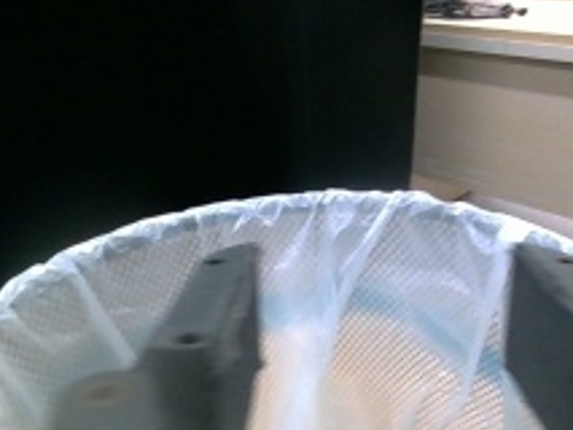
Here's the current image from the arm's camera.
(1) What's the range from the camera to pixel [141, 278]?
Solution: 0.26 m
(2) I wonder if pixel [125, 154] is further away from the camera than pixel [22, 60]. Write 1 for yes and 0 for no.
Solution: 1
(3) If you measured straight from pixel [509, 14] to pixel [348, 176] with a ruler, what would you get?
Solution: 0.70 m
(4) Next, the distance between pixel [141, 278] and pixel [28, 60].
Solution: 1.22 m
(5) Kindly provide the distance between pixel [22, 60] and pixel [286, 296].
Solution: 1.23 m
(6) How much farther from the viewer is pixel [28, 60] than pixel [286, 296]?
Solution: 1.04 m
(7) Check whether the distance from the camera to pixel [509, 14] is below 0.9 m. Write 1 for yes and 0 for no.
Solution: 0
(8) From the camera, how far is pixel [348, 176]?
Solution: 1.76 m
